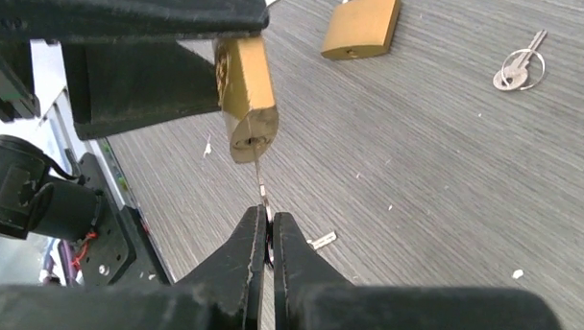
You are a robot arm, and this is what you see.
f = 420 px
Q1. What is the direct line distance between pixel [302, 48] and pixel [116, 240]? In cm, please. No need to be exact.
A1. 26 centimeters

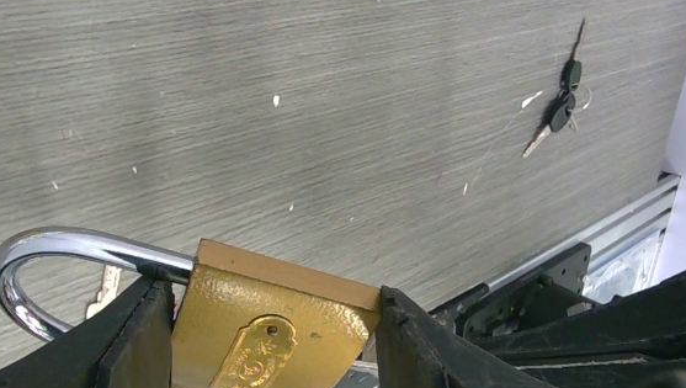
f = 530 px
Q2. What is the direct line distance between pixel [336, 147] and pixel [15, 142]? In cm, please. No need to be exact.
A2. 17 centimeters

